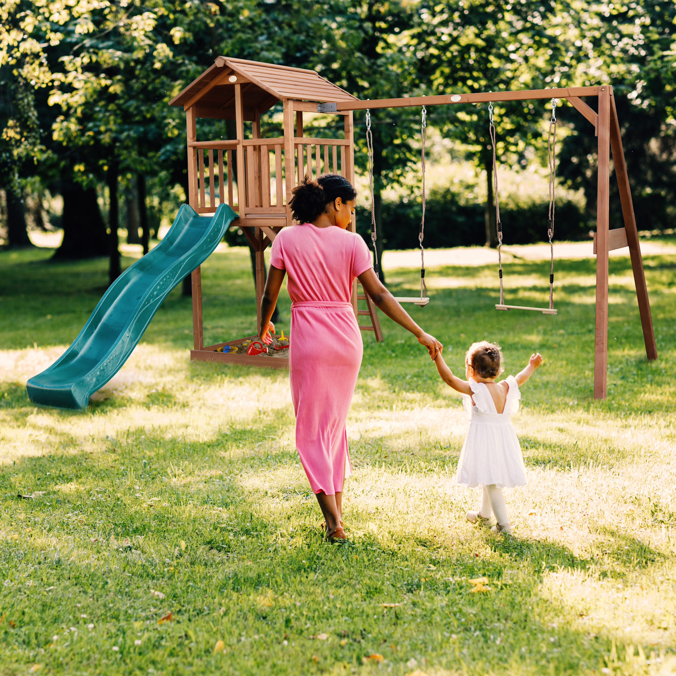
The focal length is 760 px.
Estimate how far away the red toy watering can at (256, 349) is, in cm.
934.4
